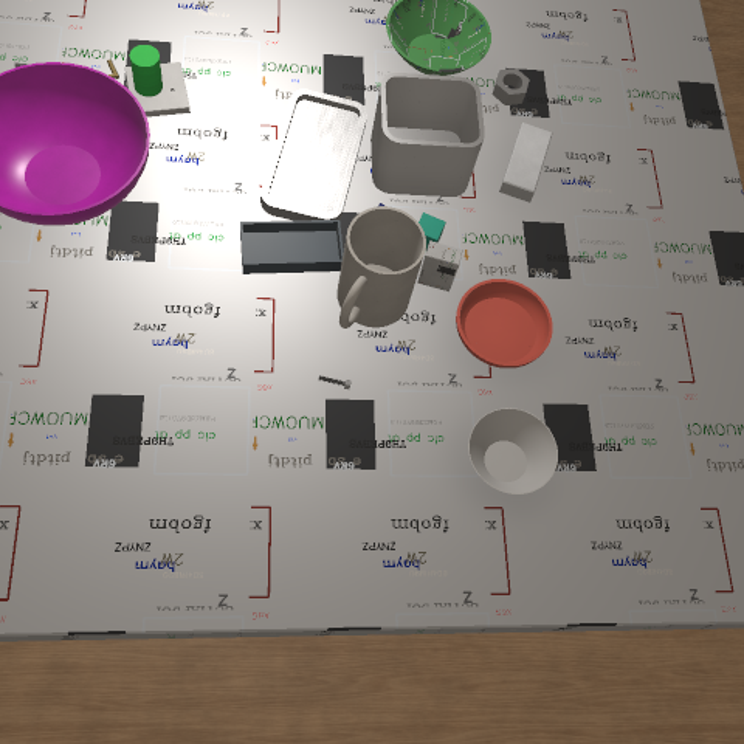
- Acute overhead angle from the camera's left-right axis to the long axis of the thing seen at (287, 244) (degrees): 6
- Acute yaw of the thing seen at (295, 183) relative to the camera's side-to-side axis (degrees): 79
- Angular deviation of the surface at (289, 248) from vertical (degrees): 90
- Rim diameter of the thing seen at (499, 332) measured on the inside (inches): 4
